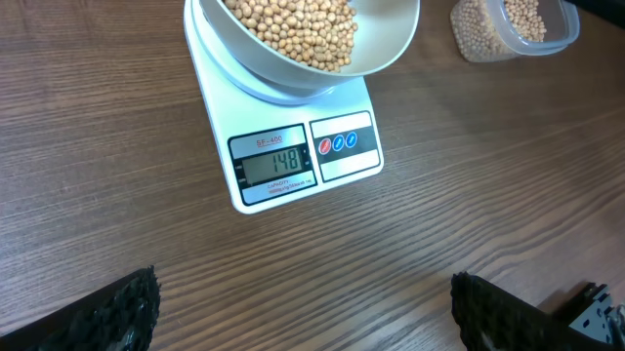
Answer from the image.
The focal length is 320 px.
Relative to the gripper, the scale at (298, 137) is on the left.
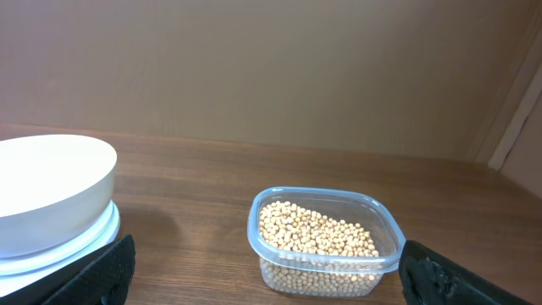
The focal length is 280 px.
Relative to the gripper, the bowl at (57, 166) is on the left.
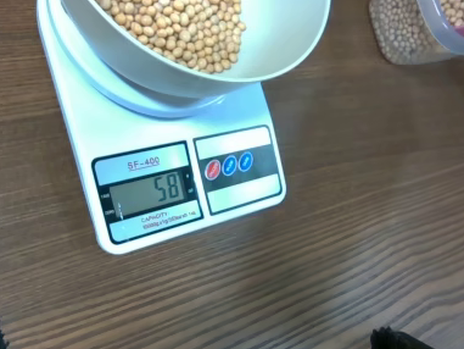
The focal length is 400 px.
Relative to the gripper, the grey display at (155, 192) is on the left.
